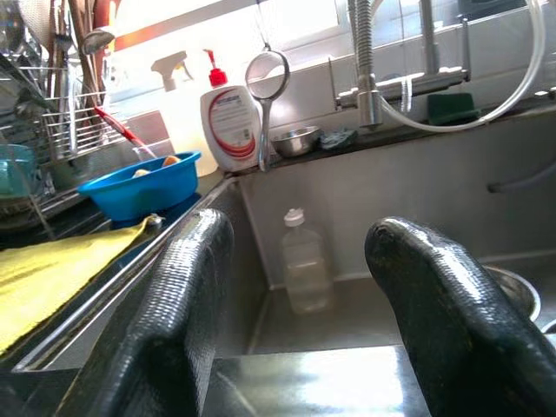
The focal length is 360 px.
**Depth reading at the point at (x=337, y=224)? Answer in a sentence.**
The point at (x=337, y=224) sits about 570 millimeters away.

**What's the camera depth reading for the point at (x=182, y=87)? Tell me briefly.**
571 millimeters or so.

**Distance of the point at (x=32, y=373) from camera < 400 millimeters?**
Yes

